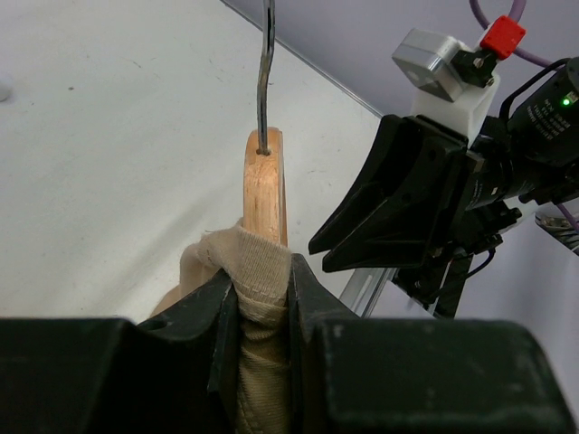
estimated depth of the surface at column 63, row 103: 0.49 metres
lens-to-surface at column 512, row 252 distance: 0.66 metres
the surface at column 435, row 72 camera distance: 0.22 metres
sensor-to-surface at column 308, row 193 distance: 0.56 metres
the surface at column 481, row 51 depth value: 0.21 metres
depth to the surface at column 227, row 84: 0.61 metres
range the surface at column 481, row 51 to the surface at column 308, row 193: 0.36 metres
